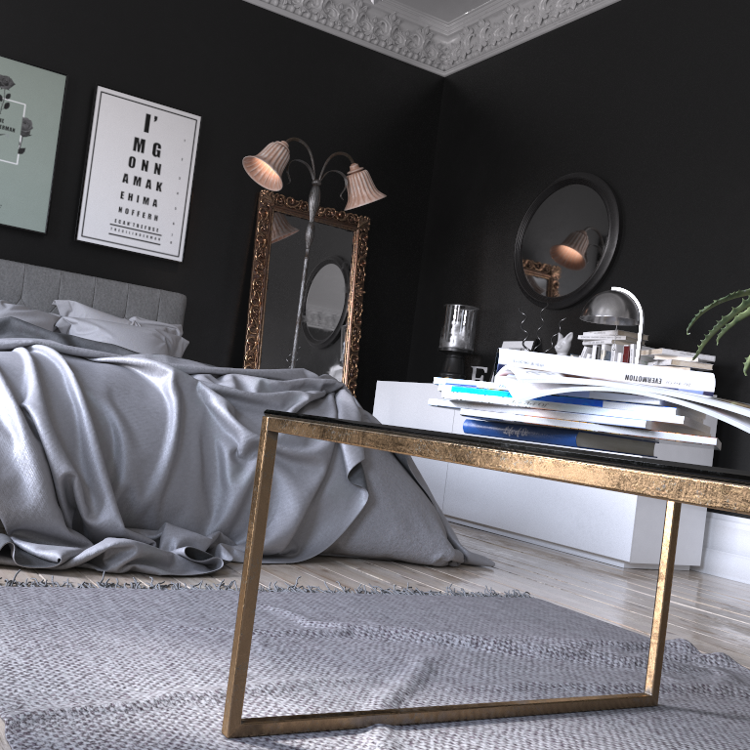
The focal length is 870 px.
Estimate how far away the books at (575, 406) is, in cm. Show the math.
Opposite edges: (438, 389), (675, 411)
Physical size ≈ 35.1 cm
Apparent size = √((675 - 438)² + (411 - 389)²) = 238 px
Distance from the camera = focal length · physical size / apparent size = 870 · 35.1 / 238 = 128.3 cm
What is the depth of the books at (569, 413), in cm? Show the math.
Opposite edges: (429, 400), (708, 430)
Physical size ≈ 40.6 cm
Apparent size = √((708 - 429)² + (430 - 400)²) = 281 px
Distance from the camera = focal length · physical size / apparent size = 870 · 40.6 / 281 = 125.7 cm
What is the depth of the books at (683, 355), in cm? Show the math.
Opposite edges: (641, 352), (715, 357)
Physical size ≈ 40.1 cm
Apparent size = √((715 - 641)² + (357 - 352)²) = 74 px
Distance from the camera = focal length · physical size / apparent size = 870 · 40.1 / 74 = 471.4 cm
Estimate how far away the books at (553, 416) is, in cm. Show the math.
Opposite edges: (429, 398), (707, 427)
Physical size ≈ 40.7 cm
Apparent size = √((707 - 429)² + (427 - 398)²) = 280 px
Distance from the camera = focal length · physical size / apparent size = 870 · 40.7 / 280 = 126.5 cm
